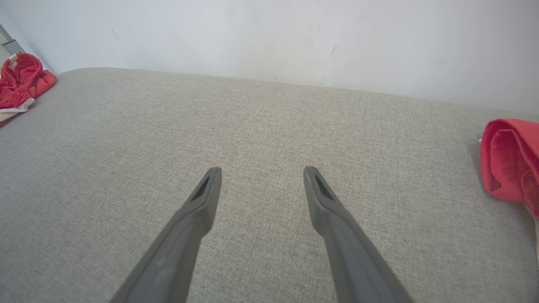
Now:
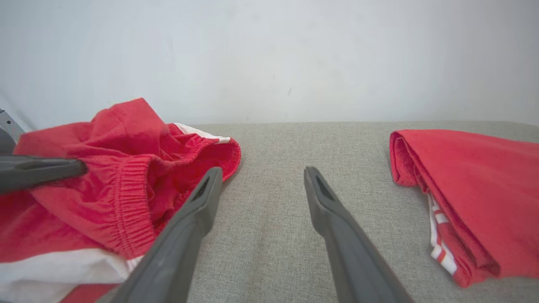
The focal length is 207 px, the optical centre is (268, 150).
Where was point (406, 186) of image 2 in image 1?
[504, 201]
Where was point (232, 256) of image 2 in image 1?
[253, 264]
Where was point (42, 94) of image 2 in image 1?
[52, 24]
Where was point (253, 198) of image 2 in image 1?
[285, 182]
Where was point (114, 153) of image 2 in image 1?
moved
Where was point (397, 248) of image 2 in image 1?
[491, 292]
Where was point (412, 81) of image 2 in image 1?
[496, 57]
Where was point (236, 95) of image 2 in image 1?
[266, 46]
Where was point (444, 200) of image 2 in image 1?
out of view
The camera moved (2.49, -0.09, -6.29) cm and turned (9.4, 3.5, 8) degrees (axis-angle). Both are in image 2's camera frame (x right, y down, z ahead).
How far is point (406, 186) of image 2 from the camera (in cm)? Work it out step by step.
Match in image 1: (504, 201)
Lens distortion: too large to triangulate
Depth ≈ 20.8 cm
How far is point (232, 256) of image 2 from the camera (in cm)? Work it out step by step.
Match in image 1: (253, 264)
Lens distortion: small
With the camera's turn undone = (253, 264) rotated by (-9.4, -3.5, -8) degrees = (258, 316)
Disparity in y = 316 − 256 = 60 px
Pixels from centre = 316 − 150 = 166 px
Depth = (focal length × move down − pixels from centre × move ahead) ÷ disparity = (207 × (-0.09) − 166 × (-6.29)) ÷ 60 = (-18.63 − (-1044.14)) ÷ 60 = 1025.51 ÷ 60 = 17.1 cm
